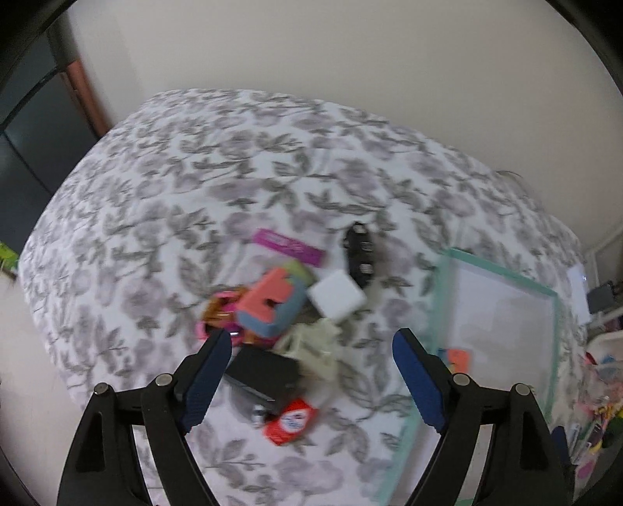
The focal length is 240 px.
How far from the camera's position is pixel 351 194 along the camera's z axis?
29.6 centimetres

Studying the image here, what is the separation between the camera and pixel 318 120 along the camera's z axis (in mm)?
368

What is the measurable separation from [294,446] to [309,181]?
0.309 metres

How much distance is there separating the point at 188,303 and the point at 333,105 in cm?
42.6

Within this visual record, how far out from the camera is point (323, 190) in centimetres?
29.8

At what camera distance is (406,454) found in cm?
15.5

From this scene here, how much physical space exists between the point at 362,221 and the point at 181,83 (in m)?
0.705

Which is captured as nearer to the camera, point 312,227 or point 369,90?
point 312,227

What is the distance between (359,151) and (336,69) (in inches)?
8.36

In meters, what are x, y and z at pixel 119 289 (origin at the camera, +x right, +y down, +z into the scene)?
(-0.251, 0.029, 0.241)

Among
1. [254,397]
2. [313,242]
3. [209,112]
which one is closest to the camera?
[254,397]

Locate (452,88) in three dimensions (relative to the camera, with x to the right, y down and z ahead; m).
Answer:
(0.249, -0.315, 0.274)

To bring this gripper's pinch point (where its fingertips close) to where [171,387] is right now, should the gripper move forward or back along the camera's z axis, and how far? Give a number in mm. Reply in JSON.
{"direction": "back", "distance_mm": 66}

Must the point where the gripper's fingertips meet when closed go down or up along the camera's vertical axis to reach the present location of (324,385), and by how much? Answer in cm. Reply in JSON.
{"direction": "down", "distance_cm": 7.7}

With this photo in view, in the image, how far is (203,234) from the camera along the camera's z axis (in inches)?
10.74

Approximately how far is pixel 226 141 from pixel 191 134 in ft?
0.316

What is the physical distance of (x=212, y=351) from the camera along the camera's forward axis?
0.088 metres

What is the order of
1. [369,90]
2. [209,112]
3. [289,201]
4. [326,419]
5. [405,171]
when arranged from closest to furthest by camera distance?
[326,419] < [289,201] < [405,171] < [369,90] < [209,112]

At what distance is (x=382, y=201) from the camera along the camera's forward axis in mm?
293

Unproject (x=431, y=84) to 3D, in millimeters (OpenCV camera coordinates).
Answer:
(215, -325, 289)

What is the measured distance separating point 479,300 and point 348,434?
21.1 cm

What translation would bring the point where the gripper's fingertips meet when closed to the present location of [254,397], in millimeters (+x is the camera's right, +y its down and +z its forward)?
(-41, 61, 23)

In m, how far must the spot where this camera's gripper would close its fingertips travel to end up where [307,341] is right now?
0.068

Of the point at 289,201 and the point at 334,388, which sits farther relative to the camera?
the point at 289,201

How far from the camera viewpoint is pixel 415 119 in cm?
36.5

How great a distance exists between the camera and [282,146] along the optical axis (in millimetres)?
337

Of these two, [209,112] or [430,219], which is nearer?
[430,219]
